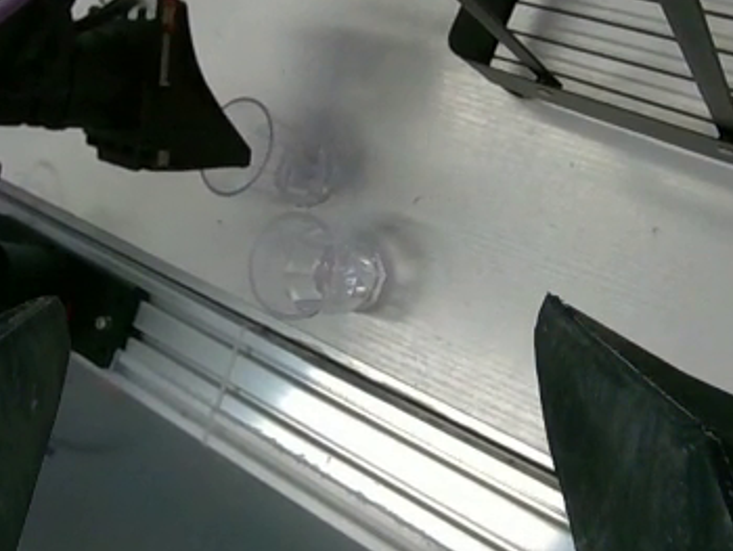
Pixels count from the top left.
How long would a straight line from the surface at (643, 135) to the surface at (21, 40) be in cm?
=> 33 centimeters
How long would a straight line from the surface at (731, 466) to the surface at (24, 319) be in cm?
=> 10 centimeters
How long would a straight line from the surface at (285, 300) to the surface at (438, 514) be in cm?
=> 17 centimeters
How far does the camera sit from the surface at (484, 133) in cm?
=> 51 centimeters
